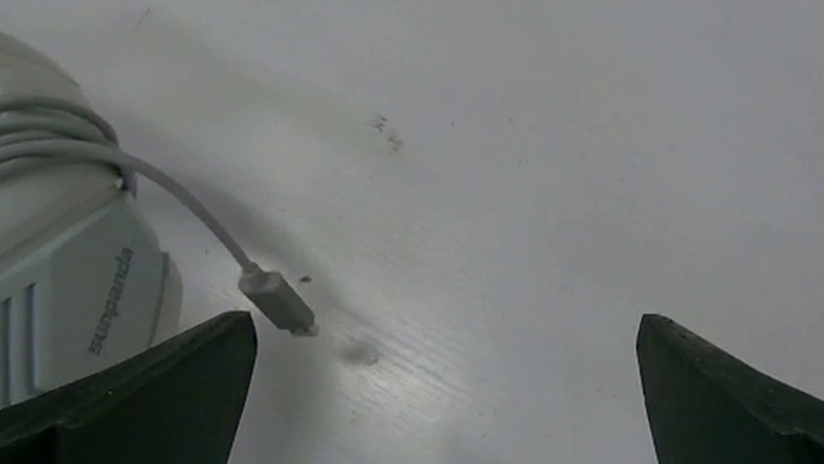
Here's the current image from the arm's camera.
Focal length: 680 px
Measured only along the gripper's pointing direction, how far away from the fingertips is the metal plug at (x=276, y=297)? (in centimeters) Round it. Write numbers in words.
Ten centimetres
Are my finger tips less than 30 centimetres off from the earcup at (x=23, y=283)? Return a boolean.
True
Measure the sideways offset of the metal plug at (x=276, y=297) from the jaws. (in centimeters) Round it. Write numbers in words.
Eight centimetres left
